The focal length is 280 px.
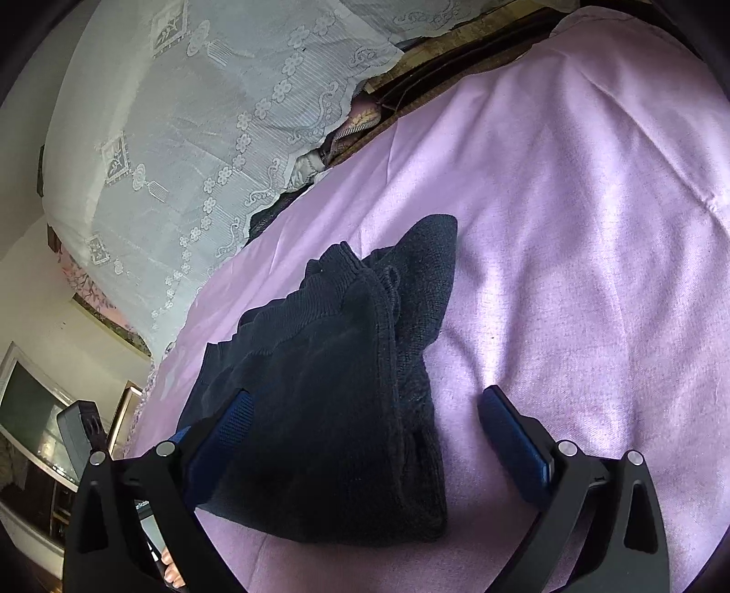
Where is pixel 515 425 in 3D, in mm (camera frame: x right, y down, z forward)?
(48, 37, 76)

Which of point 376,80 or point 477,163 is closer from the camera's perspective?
point 477,163

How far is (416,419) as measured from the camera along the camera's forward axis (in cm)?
10.6

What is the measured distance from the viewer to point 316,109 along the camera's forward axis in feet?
1.44

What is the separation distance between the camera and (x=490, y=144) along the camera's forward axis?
18.6 centimetres

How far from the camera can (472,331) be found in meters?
0.12

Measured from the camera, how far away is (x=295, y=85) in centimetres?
39.8

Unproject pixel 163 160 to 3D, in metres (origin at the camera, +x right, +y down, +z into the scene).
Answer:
(-0.565, -0.412, 0.536)

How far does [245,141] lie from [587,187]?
65.7 centimetres

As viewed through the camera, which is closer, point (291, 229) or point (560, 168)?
point (560, 168)

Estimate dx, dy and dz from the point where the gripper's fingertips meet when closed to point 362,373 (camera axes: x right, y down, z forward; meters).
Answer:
(-0.003, -0.008, -0.004)

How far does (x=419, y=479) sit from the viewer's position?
9.1 cm

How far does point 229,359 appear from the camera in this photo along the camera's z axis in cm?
27.4

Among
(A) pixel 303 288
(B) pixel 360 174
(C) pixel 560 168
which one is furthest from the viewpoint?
(B) pixel 360 174

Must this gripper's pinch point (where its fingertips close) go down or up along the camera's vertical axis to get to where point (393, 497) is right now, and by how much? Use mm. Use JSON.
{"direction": "down", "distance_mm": 31}

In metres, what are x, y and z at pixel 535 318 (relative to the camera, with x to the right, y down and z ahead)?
(0.071, 0.003, 0.103)

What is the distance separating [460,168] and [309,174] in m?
0.47

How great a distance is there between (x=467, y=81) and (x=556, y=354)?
0.35 metres

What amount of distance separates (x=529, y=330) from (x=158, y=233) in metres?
1.00

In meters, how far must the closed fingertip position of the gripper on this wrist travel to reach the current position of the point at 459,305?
0.06

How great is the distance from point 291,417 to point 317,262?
154 millimetres

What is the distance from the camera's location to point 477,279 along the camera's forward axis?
13.8 centimetres

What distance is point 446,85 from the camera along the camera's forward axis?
366mm

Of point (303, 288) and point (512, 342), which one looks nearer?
point (512, 342)

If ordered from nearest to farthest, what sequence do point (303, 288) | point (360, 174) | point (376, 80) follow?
point (303, 288), point (360, 174), point (376, 80)

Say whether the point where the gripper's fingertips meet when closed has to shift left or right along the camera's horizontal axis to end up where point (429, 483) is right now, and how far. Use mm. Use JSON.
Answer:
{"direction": "right", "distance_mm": 22}
